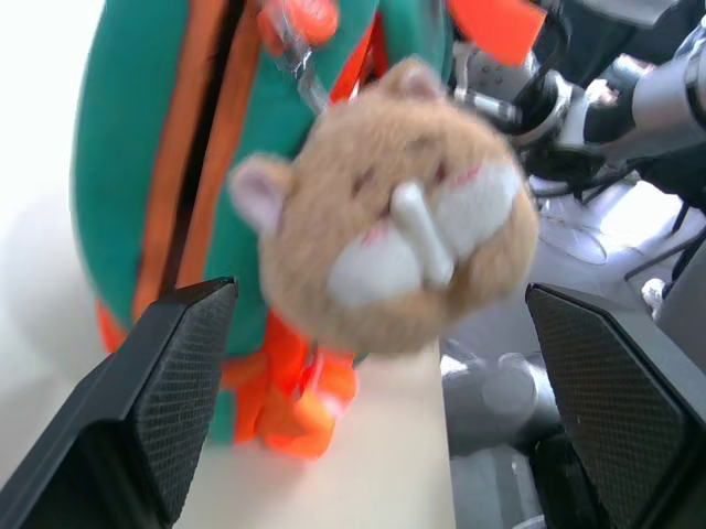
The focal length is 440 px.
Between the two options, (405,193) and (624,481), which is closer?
(624,481)

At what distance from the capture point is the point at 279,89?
0.401 feet

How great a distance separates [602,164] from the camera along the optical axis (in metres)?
0.365

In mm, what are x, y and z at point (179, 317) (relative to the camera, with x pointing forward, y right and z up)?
(73, -29, -9)

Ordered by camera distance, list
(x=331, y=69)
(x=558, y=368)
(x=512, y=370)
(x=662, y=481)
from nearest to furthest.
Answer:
(x=662, y=481) → (x=558, y=368) → (x=331, y=69) → (x=512, y=370)

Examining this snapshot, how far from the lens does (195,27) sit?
111 mm

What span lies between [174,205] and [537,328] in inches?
4.34

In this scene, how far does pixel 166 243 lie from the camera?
141 mm

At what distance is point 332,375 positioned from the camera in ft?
0.780

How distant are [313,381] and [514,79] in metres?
0.248

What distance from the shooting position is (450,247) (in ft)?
0.392

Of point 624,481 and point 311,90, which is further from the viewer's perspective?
point 311,90

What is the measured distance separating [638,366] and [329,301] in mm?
73

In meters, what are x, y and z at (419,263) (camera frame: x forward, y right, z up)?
(0.119, 0.018, 0.001)

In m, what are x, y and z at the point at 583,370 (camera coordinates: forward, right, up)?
(0.080, 0.042, -0.019)

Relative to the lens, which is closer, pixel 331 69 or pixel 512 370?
pixel 331 69

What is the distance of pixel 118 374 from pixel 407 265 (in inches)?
2.96

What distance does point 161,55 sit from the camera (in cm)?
11.3

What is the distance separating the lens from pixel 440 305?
0.405ft

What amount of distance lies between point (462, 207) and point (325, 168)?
3.8 centimetres

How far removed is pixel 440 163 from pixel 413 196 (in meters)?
0.012

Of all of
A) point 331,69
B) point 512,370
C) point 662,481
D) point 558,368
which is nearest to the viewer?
point 662,481

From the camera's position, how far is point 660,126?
0.326 meters
